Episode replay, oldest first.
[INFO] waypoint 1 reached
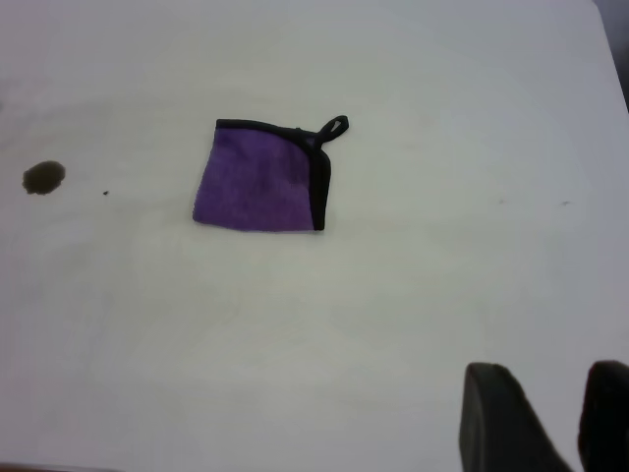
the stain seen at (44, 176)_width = 4.1 cm
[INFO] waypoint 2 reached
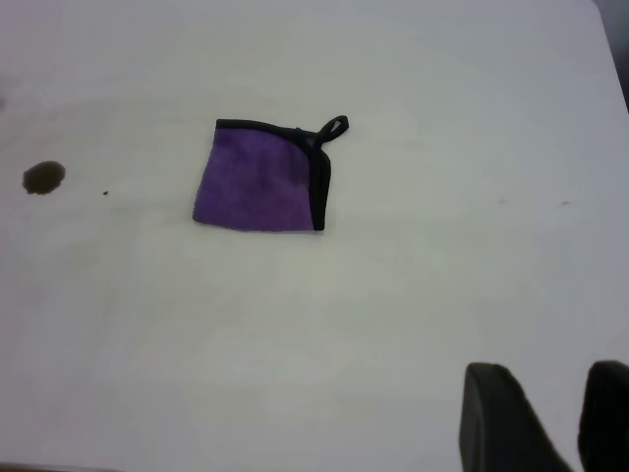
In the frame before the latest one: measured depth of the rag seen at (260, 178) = 55.5 cm
